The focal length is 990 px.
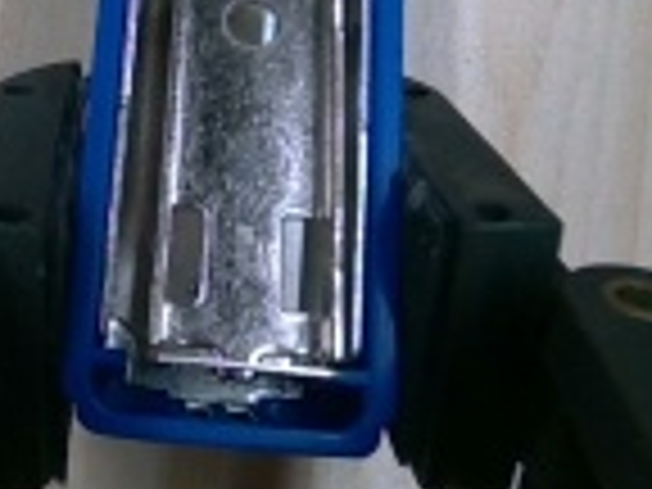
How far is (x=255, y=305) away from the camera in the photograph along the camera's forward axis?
81mm

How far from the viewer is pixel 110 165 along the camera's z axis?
0.261 feet

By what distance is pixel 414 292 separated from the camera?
0.08 m

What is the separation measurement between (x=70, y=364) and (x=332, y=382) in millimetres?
21

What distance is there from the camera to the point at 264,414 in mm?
80

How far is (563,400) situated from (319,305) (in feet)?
0.06

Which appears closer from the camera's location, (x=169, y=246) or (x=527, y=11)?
(x=169, y=246)

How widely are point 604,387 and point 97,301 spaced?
0.122ft

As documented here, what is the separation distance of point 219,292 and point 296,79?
0.064 ft

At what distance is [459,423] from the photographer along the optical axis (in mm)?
83

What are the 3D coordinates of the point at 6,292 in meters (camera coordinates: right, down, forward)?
(-0.024, 0.004, 0.071)

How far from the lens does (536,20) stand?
129mm

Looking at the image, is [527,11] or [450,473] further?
[527,11]

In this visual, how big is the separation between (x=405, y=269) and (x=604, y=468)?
0.02 meters

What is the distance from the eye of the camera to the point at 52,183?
0.250 ft

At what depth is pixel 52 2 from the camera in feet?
0.38

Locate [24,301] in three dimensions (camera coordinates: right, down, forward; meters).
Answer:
(-0.022, 0.004, 0.071)

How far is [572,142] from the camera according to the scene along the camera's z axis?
0.13 m

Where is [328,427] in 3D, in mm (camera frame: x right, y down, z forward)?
(0, 14, 80)

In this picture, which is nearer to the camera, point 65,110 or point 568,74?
point 65,110
